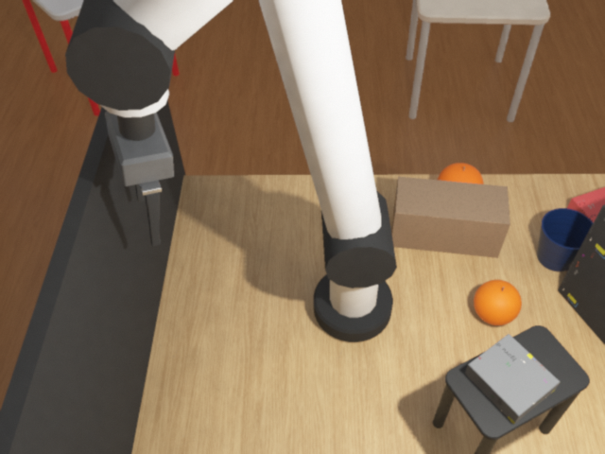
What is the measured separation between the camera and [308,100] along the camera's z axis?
0.646 metres

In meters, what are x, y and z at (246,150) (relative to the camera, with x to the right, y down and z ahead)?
(-0.213, -0.289, 2.376)

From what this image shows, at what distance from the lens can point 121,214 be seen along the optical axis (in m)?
0.844

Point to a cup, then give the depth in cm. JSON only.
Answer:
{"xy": [564, 234], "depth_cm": 108.1}

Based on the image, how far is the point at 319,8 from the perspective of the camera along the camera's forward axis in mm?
568

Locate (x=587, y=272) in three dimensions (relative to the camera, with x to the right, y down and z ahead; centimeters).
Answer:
(43.5, 7.0, 95.6)

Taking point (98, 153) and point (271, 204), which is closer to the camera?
point (98, 153)

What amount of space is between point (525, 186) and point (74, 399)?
885mm

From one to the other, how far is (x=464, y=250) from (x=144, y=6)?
711mm

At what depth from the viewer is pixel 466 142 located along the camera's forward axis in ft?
7.802

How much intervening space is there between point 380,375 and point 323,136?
17.13 inches

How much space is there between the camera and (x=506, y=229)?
40.44 inches

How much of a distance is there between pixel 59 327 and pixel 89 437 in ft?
0.536

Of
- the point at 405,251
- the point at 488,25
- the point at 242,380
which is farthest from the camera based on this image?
the point at 488,25

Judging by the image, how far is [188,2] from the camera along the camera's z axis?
0.556 metres

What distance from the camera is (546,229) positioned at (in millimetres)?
1073

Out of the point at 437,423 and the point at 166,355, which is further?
the point at 166,355

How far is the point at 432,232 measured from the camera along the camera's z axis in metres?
1.061
